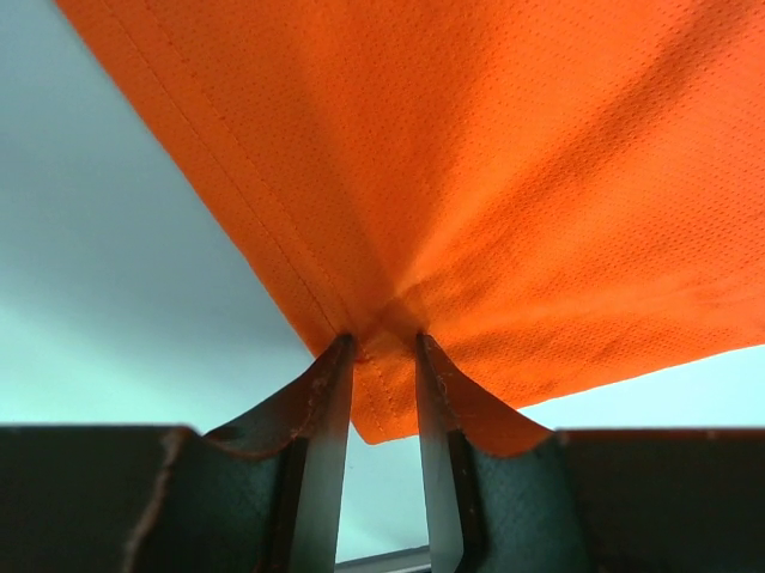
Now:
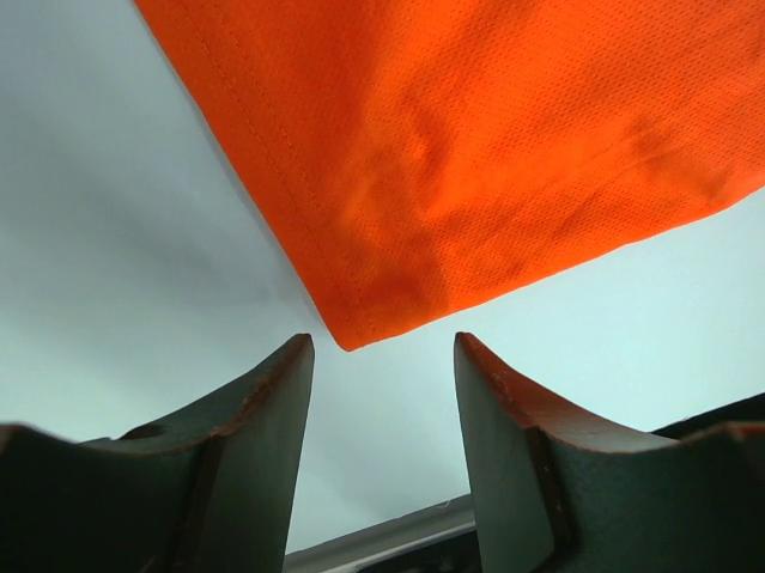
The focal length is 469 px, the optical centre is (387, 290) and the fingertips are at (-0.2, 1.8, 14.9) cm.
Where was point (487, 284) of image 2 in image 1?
[519, 396]
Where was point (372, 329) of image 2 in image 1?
[399, 428]
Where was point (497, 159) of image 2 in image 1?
[541, 298]
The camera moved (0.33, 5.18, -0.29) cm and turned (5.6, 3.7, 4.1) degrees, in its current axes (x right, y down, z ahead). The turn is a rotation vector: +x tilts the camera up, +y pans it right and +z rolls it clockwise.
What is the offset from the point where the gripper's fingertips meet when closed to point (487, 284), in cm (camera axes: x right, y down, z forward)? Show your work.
Same point in image 1: (519, 396)
Lens distortion: small
With the camera's turn undone = (519, 396) rotated by (-5.6, -3.7, -4.1) degrees = (499, 434)
Disparity in y = 434 − 284 = 150 px
Pixels from centre = 434 − 290 = 144 px
Depth = (focal length × move down − pixels from centre × move ahead) / disparity = (469 × 5.18 − 144 × (-0.29)) / 150 = (2429.42 − (-41.76)) / 150 = 2471.18 / 150 = 16.5 cm
Right of the camera = (x − centre x) × depth / focal length = (487 − 387) × 16.5 / 469 = 3.5 cm
Down from the camera = (y − centre y) × depth / focal length = (284 − 290) × 16.5 / 469 = -0.2 cm
From the fingertips = (right, down, depth) − fingertips = (3.5, -0.2, 16.5) − (-0.2, 1.8, 14.9) = (3.7, -2.0, 1.6) cm
Is that point where the fingertips would close? no
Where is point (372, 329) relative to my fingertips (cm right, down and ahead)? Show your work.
Same point in image 1: (399, 428)
Lens distortion: small
With the camera's turn undone = (399, 428) rotated by (-5.6, -3.7, -4.1) degrees = (380, 479)
Disparity in y = 479 − 329 = 150 px
Pixels from centre = 479 − 290 = 189 px
Depth = (focal length × move down − pixels from centre × move ahead) / disparity = (469 × 5.18 − 189 × (-0.29)) / 150 = (2429.42 − (-54.81)) / 150 = 2484.23 / 150 = 16.6 cm
Right of the camera = (x − centre x) × depth / focal length = (372 − 387) × 16.6 / 469 = -0.5 cm
Down from the camera = (y − centre y) × depth / focal length = (329 − 290) × 16.6 / 469 = 1.4 cm
From the fingertips = (right, down, depth) − fingertips = (-0.5, 1.4, 16.6) − (-0.2, 1.8, 14.9) = (-0.3, -0.4, 1.7) cm
Is that point where the fingertips would close? maybe
